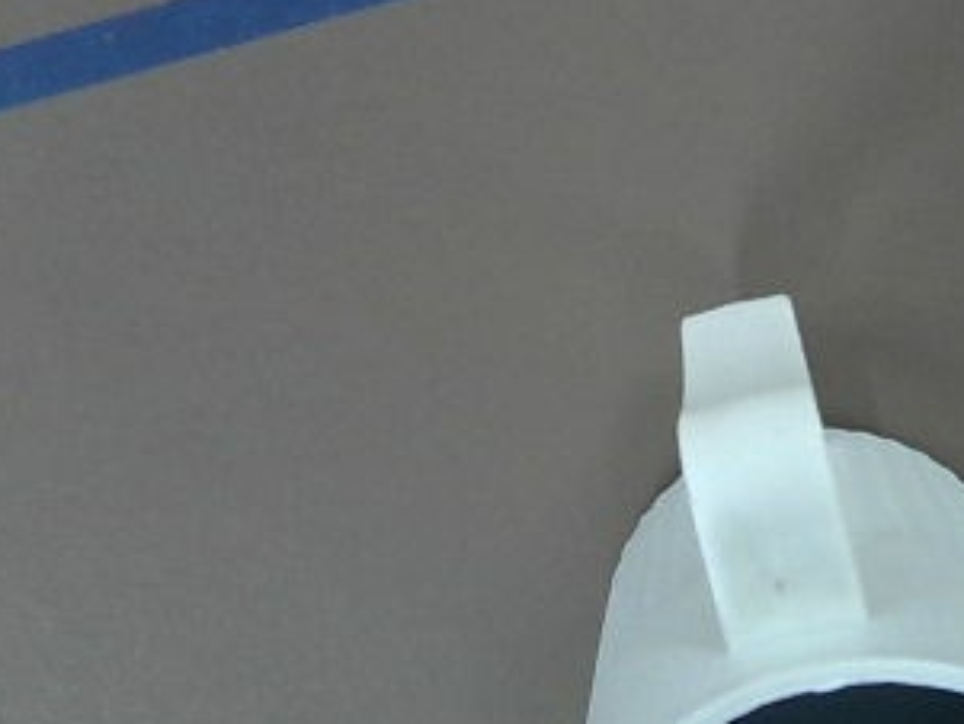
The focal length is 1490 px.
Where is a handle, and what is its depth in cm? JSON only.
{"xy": [751, 440], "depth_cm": 18.4}
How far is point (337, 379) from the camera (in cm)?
26.6
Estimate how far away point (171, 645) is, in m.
0.278
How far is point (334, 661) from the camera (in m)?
0.278
